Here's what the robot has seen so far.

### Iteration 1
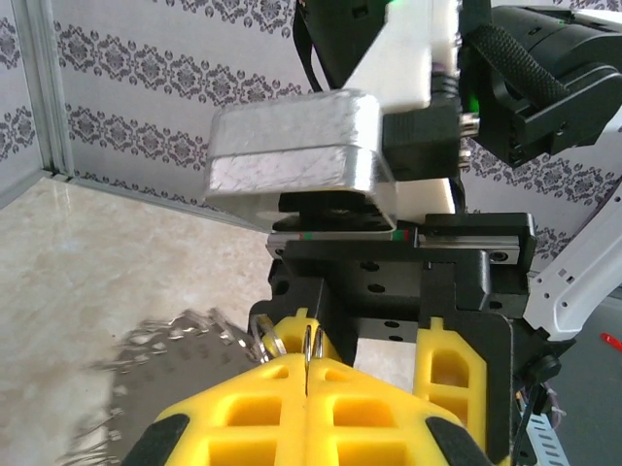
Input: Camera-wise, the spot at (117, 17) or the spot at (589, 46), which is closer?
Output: The spot at (589, 46)
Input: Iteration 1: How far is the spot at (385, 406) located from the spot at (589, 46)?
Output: 0.181 m
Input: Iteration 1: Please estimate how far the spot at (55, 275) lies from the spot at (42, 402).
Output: 0.184 m

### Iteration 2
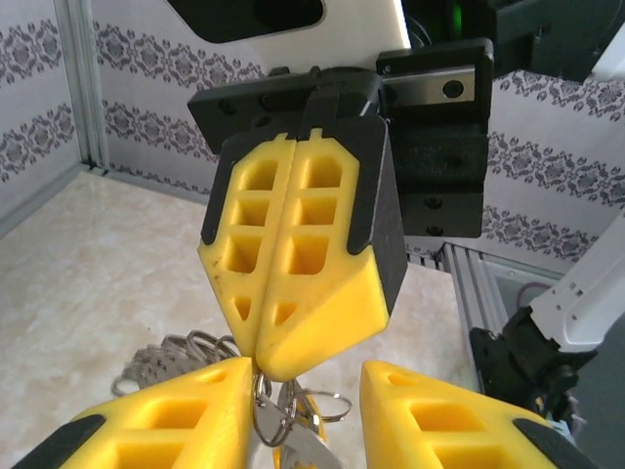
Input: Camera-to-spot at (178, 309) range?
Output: 0.523 m
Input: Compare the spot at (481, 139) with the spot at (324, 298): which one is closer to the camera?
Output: The spot at (324, 298)
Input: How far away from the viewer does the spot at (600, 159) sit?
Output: 0.631 m
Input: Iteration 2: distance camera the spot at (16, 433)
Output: 0.374 m

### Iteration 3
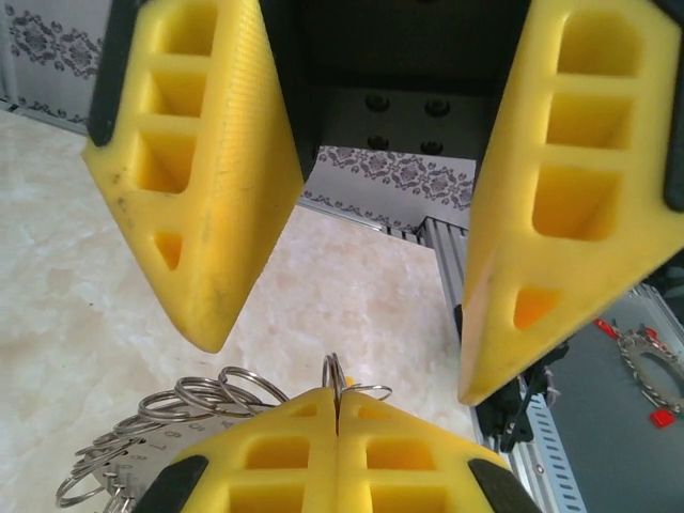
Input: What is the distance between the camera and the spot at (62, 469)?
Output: 0.324 m
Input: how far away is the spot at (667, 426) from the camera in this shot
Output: 0.622 m
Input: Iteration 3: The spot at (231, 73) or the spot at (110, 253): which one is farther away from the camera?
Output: The spot at (110, 253)

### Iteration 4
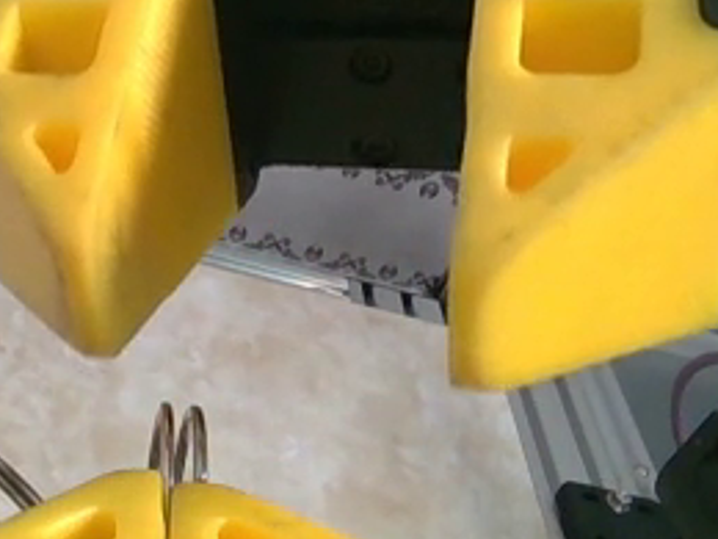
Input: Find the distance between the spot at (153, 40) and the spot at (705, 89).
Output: 0.053 m
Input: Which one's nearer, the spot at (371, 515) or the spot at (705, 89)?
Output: The spot at (705, 89)
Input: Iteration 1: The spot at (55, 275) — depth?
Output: 0.507 m
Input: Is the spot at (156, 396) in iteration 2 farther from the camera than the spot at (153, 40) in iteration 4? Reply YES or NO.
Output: NO
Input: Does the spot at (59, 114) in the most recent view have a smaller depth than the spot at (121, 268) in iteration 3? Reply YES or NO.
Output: YES
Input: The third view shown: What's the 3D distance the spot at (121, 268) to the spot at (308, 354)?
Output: 0.232 m
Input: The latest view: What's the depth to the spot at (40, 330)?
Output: 0.605 m
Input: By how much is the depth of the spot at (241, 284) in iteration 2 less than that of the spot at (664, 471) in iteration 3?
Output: 0.457 m
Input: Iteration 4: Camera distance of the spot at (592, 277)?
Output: 0.098 m
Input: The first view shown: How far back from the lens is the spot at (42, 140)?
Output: 0.690 m
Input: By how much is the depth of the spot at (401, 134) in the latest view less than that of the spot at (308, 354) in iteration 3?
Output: 0.312 m
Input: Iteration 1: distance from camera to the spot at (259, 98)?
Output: 0.643 m
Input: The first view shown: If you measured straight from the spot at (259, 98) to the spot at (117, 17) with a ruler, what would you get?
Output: 0.249 m
